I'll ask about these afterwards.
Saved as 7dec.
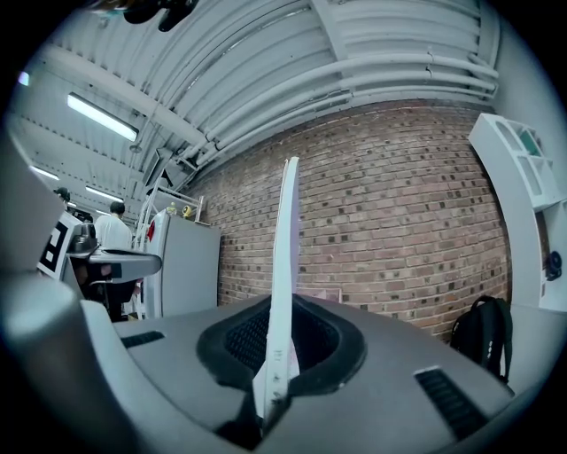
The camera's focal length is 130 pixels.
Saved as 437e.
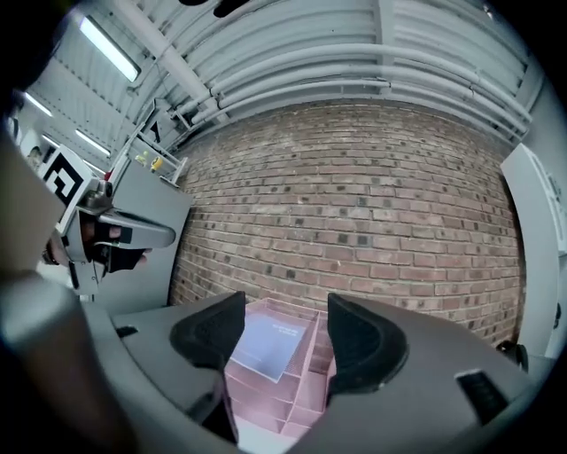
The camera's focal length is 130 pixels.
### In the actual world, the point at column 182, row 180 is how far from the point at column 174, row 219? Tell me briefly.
Roughly 71.4 centimetres.

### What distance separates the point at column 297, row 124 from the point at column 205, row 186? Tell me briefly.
Estimated: 86.4 centimetres.

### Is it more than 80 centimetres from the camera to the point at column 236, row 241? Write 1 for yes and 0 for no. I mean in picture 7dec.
1

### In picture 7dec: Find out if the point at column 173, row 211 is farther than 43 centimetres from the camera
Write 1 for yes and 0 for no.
1

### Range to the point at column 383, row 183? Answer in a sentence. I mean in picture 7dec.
It's 72.6 centimetres away.

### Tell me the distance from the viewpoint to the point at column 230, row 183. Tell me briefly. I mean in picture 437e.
Around 86.4 centimetres.

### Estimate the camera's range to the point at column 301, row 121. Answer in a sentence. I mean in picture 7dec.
The point at column 301, row 121 sits about 120.1 centimetres away.

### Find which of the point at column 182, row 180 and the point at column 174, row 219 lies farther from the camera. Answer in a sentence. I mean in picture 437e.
That would be the point at column 182, row 180.

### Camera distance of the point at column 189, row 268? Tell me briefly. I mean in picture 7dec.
88.2 centimetres.

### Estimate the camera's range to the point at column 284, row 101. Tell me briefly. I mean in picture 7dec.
96.8 centimetres from the camera.

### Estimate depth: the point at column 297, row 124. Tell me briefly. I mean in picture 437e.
Looks like 86.0 centimetres.

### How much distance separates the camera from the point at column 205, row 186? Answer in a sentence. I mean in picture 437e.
The point at column 205, row 186 sits about 96.9 centimetres away.

